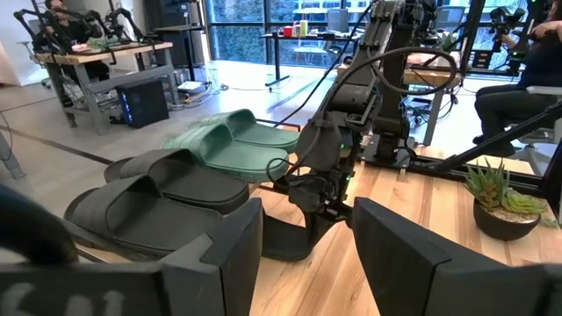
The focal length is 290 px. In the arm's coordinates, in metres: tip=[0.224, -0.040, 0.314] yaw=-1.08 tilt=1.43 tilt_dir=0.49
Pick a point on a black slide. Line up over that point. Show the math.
Black slide: pixel (196, 185)
Spot straight below the gripper: below the image
Offset right in the image: about -0.139 m
Offset up in the image: about 0.267 m
Image right, in the arm's axes = (cos(yaw), sin(yaw)) = (cos(-1.08), sin(-1.08)) = (0.471, -0.882)
Image up, in the arm's axes = (-sin(yaw), cos(yaw)) = (0.882, 0.471)
Move = offset right * image right + offset up * image up = -0.139 * (0.471, -0.882) + 0.267 * (0.882, 0.471) = (0.170, 0.248) m
New position = tip + move = (0.224, -0.040) + (0.170, 0.248) = (0.394, 0.208) m
Length of the move = sqrt(0.170^2 + 0.248^2) = 0.301 m
Already lined up (within 0.02 m)? 0.301 >= 0.02, so no
